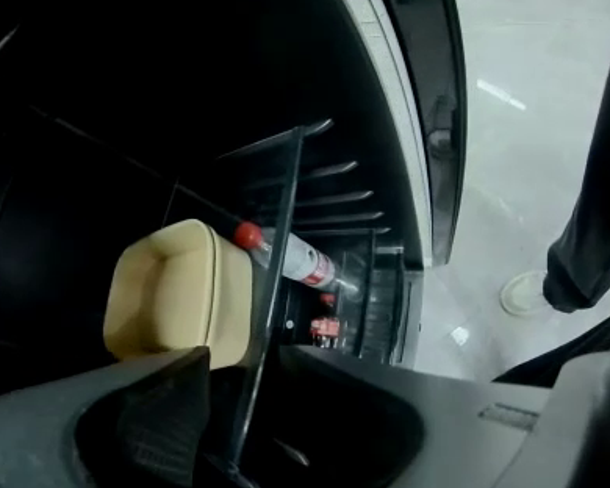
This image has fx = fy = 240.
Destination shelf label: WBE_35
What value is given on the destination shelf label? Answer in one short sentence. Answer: The destination shelf label is WBE_35.
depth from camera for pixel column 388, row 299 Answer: 25.6 inches
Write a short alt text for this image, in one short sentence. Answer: A view from a gripper into a dark compartment with a container and bottles.
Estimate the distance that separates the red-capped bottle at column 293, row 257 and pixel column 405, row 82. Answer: 10.0 inches
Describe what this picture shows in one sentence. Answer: A gripper's camera looks into a dark compartment holding a pale yellow container and bottles with red caps, while a person in dark trousers stands on the shiny floor to the right.
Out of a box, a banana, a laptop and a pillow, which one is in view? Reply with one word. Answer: Box
